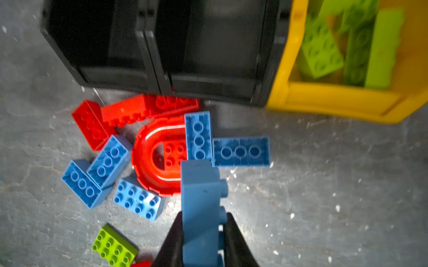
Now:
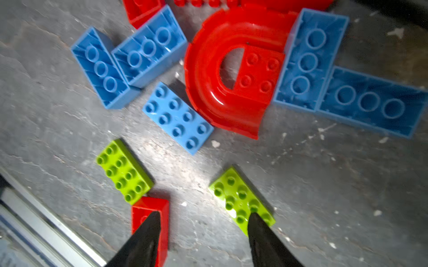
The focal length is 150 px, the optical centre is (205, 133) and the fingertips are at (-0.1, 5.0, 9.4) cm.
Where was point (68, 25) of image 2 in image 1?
[58, 158]
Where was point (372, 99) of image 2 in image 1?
[242, 150]
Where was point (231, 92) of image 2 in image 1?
[164, 170]
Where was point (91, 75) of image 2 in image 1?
[76, 189]
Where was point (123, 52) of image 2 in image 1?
[93, 168]
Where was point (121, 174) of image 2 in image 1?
[112, 252]
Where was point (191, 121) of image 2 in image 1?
[145, 199]
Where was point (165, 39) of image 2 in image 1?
[116, 153]
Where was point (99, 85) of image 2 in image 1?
[83, 194]
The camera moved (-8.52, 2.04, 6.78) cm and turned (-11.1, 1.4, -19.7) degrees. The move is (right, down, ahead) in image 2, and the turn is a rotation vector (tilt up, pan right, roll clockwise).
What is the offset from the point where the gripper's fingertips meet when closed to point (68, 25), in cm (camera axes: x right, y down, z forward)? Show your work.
Match in image 1: (58, 158)
Lens distortion: small, but non-square pixels can throw off triangulation
Depth ≈ 16.6 cm
Right of the camera ≈ -15.1 cm
Down from the camera ≈ -11.3 cm
Offset = (right, down, depth) - fingertips = (-15.1, -11.3, 16.6) - (-0.1, 5.0, 9.4) = (-15.0, -16.3, 7.2) cm
Is that point where the fingertips would close? no
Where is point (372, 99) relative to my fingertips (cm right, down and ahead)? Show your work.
Match in image 1: (242, 150)
Lens distortion: small
Without the rotation = (242, 150) rotated by (11.1, -1.4, 19.7) degrees = (235, 132)
Shift in x = 235 - 372 = -137 px
Pixels from centre = 235 - 205 = 30 px
Depth = (focal length × move right - pixels from centre × move ahead) / shift = (150 × (-8.52) - 30 × 6.78) / (-137) = (-1278 - 203.4) / (-137) = -1481.4 / (-137) = 10.8 cm
Right of the camera ≈ 12.1 cm
Down from the camera ≈ -2.3 cm
Offset = (right, down, depth) - fingertips = (12.1, -2.3, 10.8) - (-0.1, 5.0, 9.4) = (12.2, -7.3, 1.4) cm
Is that point where the fingertips would close? no
